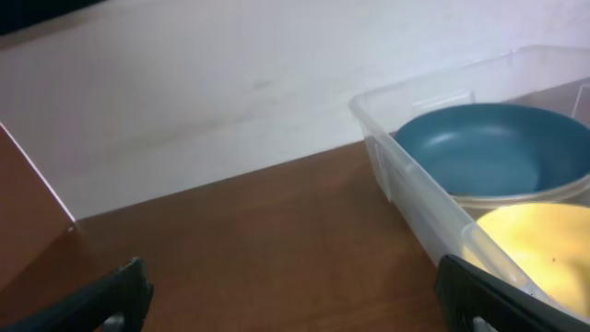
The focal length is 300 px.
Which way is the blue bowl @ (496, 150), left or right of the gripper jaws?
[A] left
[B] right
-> B
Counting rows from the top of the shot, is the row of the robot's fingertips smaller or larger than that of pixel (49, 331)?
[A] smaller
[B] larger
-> A
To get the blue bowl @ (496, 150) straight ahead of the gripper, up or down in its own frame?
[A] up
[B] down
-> B
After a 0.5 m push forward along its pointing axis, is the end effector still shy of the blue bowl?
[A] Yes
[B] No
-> B
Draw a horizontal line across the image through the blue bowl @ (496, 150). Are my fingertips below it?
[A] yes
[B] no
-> A
